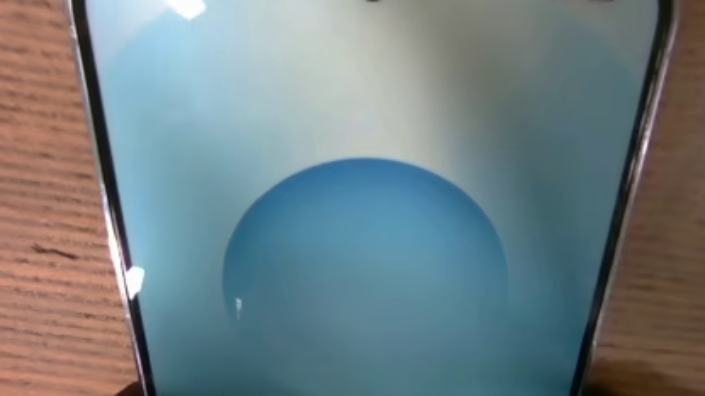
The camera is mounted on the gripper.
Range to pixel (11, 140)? It's roughly 0.08m from the lens.
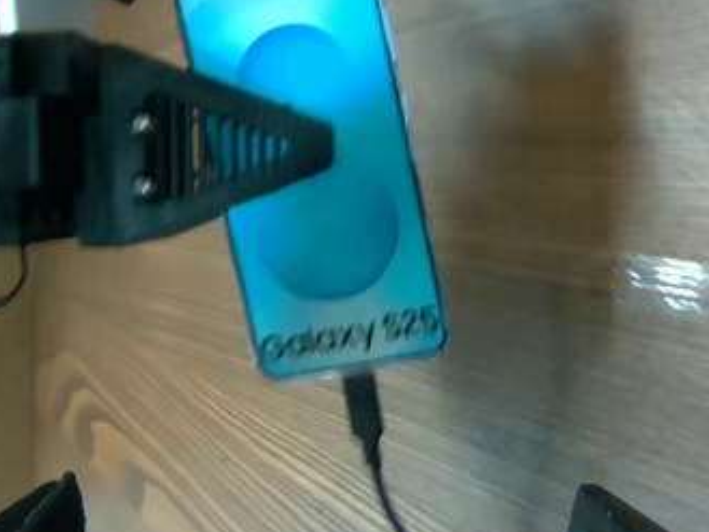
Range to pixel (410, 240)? It's roughly 0.23m from the lens.
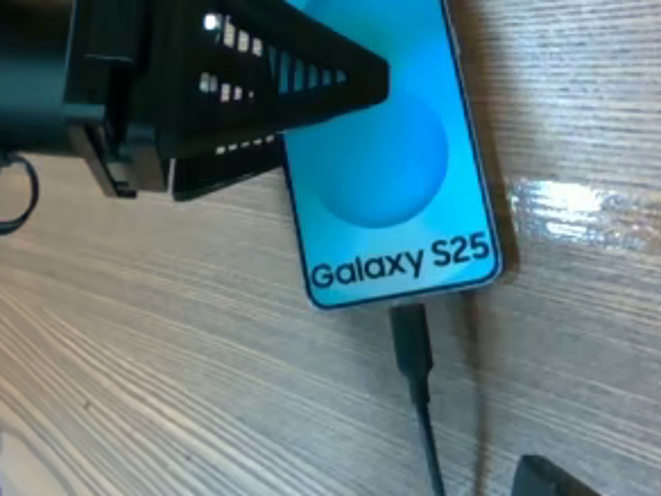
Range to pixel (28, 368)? It's roughly 0.52m from the lens.
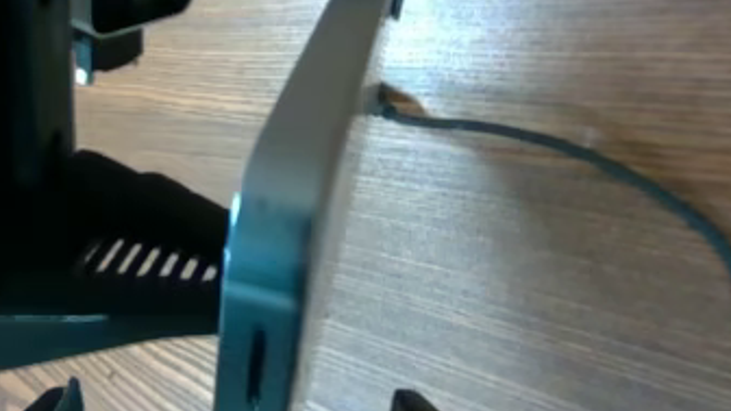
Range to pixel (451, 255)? It's roughly 0.29m from the lens.
